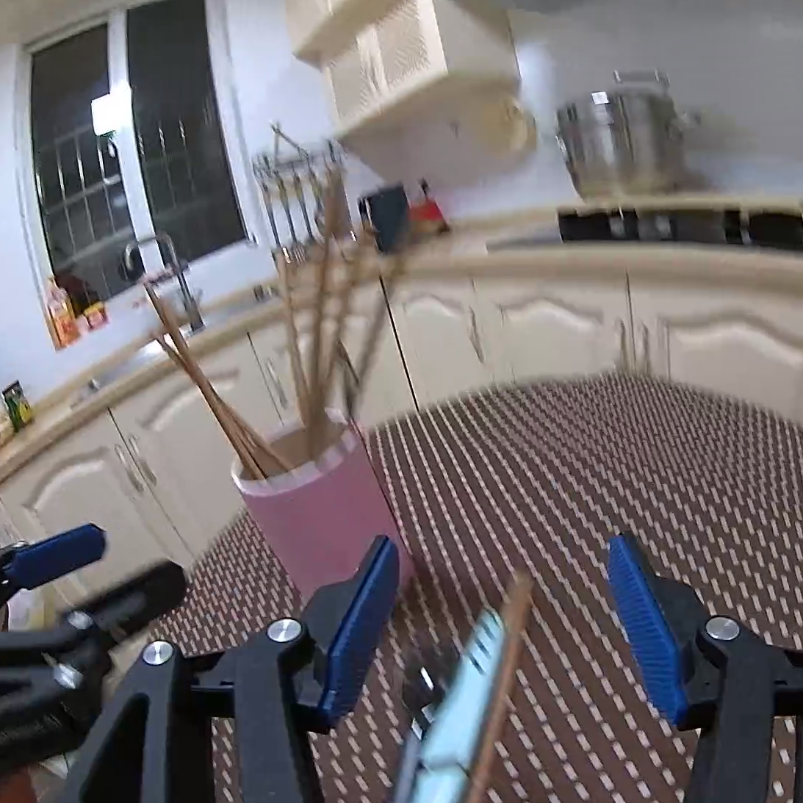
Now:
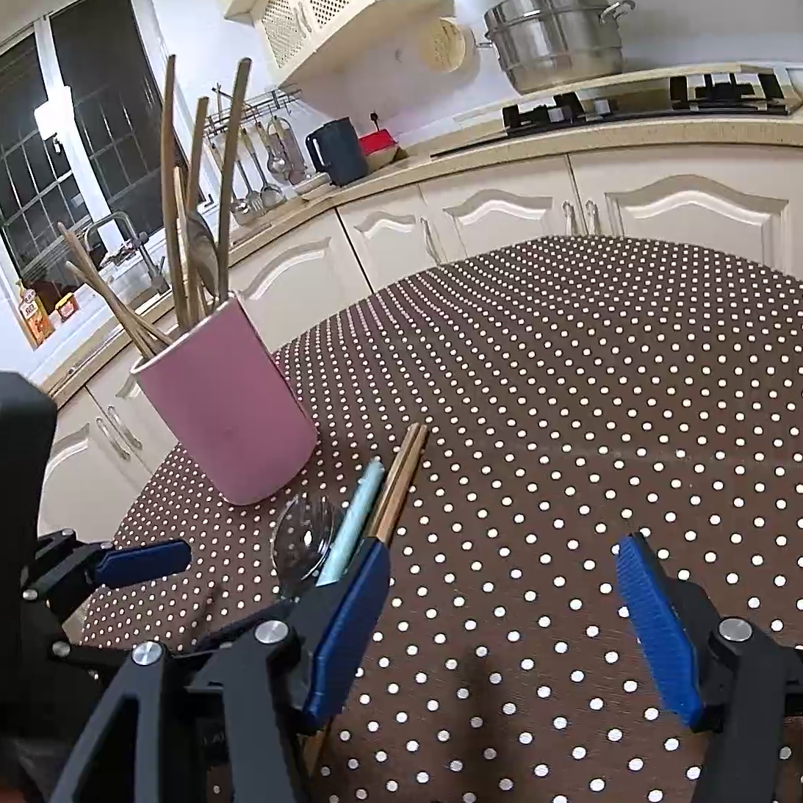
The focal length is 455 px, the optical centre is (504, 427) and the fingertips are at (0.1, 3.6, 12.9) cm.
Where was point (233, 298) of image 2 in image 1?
[353, 429]
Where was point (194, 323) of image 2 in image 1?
[317, 450]
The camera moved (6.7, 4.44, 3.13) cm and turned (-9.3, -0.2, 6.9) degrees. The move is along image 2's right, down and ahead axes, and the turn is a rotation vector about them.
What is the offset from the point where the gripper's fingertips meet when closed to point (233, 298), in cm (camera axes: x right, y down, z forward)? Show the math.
Match in image 1: (353, 429)
Lens distortion: too large to triangulate
Depth ≈ 21.0 cm
Right of the camera ≈ -14.9 cm
Down from the camera ≈ -7.1 cm
Offset = (right, down, depth) - fingertips = (-14.9, -7.1, 21.0) - (0.1, 3.6, 12.9) = (-15.0, -10.7, 8.1) cm
Between the fingers? no
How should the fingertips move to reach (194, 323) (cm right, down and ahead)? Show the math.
Match in image 1: (317, 450)
Lens distortion: too large to triangulate
Depth ≈ 19.2 cm
Right of the camera ≈ -16.1 cm
Down from the camera ≈ -5.4 cm
Offset = (right, down, depth) - fingertips = (-16.1, -5.4, 19.2) - (0.1, 3.6, 12.9) = (-16.2, -9.0, 6.3) cm
Between the fingers? no
